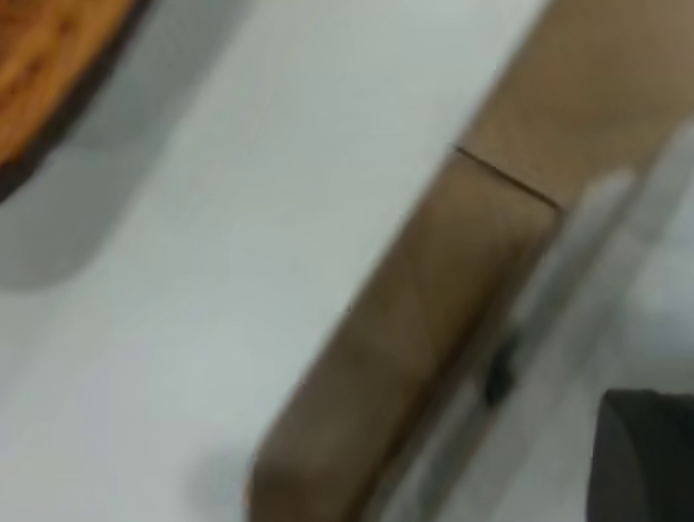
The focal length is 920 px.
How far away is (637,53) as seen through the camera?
3.958 ft

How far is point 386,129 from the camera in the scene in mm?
388

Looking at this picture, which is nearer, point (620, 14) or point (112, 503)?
point (112, 503)

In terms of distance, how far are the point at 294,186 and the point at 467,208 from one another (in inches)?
30.48

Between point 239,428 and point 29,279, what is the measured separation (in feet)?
0.33

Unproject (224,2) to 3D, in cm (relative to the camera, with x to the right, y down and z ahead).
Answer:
(-5.2, -10.9, 38.8)

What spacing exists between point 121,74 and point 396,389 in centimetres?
76.7

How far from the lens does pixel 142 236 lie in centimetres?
36.7

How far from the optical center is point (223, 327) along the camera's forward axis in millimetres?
366

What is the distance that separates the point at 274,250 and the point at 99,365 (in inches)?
3.23

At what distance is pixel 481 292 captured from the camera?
1134 millimetres

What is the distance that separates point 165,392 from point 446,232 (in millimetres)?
804

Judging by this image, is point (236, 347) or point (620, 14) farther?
point (620, 14)

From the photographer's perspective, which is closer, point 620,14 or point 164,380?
point 164,380

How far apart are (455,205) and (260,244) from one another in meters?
0.78

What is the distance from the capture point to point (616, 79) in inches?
47.17

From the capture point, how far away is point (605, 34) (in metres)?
1.20

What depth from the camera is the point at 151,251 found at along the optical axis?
367 mm

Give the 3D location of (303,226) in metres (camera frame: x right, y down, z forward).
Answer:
(-0.018, -0.014, 0.377)

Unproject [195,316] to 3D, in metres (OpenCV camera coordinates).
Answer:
(-0.060, 0.022, 0.365)

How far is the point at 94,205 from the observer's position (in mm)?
367
